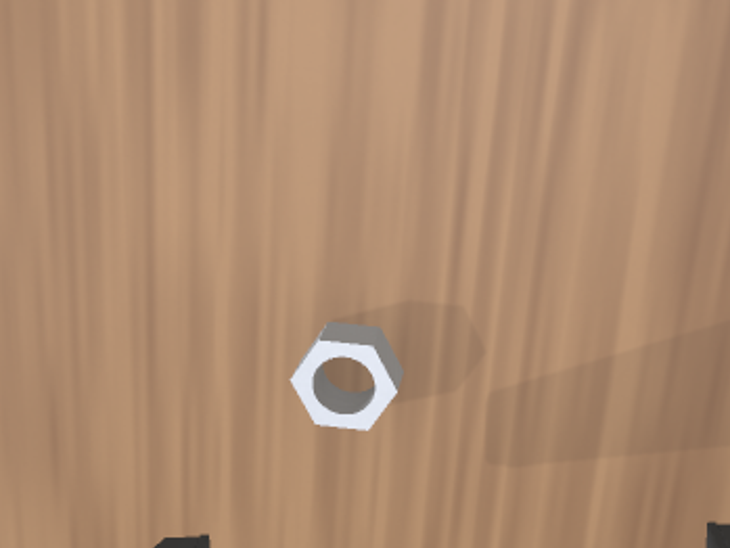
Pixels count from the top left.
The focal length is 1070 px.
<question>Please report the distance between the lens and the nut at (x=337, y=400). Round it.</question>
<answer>15 centimetres</answer>
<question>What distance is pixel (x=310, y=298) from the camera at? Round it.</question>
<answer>15 centimetres</answer>
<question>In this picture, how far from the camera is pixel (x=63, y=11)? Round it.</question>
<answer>14 centimetres</answer>
